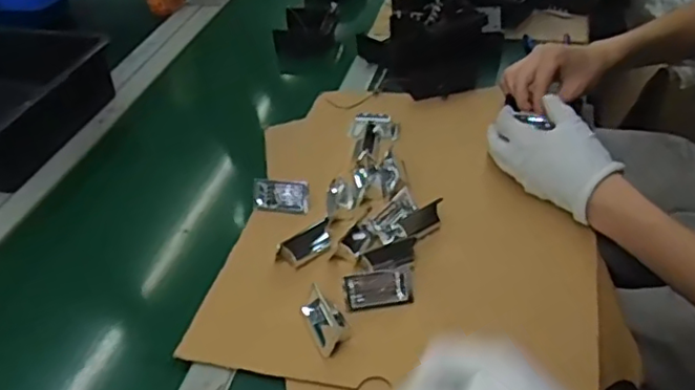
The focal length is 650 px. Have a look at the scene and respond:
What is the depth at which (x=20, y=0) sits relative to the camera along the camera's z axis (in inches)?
42.93

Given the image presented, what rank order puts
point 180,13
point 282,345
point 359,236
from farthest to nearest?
point 180,13 > point 359,236 > point 282,345

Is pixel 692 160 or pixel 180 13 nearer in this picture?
pixel 692 160

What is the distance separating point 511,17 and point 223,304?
0.778 metres

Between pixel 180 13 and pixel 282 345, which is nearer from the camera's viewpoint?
pixel 282 345

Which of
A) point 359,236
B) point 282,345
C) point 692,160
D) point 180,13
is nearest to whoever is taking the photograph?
point 282,345

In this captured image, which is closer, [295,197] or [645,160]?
[295,197]

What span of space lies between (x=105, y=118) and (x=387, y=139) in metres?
0.458

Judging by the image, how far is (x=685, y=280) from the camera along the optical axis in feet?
2.038

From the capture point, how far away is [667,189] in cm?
100.8

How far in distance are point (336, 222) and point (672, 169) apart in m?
0.586

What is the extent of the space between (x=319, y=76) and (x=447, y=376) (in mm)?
848

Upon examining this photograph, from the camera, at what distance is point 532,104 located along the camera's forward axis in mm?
817

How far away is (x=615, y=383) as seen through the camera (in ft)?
1.915

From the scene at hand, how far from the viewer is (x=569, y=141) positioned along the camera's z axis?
2.277 feet

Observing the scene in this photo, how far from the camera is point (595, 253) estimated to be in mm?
653

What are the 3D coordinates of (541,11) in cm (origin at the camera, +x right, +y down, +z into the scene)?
(33.4, -31.8, 112.4)

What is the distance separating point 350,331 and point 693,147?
66.8cm

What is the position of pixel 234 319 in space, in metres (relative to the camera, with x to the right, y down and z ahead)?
(-0.107, 0.118, 0.620)

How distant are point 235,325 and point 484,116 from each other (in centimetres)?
45.4

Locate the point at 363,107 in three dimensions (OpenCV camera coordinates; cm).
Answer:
(2.3, -12.4, 92.4)

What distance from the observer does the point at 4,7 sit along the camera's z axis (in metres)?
1.103

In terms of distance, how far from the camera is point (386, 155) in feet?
2.630
